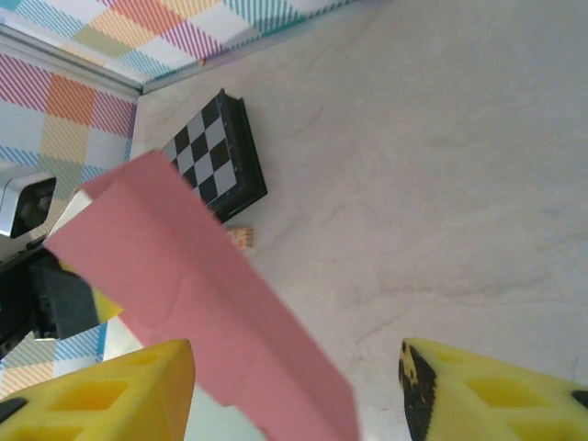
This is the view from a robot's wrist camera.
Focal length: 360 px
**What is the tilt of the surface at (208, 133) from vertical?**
About 90°

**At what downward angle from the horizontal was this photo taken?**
About 50°

